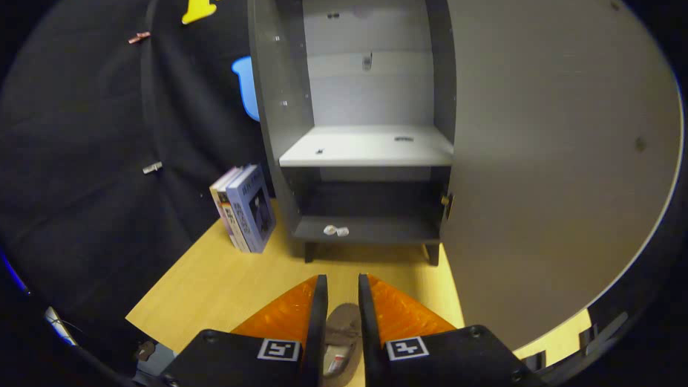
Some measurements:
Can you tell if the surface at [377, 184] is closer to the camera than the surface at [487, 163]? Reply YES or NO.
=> NO
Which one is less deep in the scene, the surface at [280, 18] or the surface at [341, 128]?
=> the surface at [280, 18]
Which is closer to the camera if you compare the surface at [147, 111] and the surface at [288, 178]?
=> the surface at [288, 178]
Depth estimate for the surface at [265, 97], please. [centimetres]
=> ~40.3 cm
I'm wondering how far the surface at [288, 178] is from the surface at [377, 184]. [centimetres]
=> ~31.7 cm
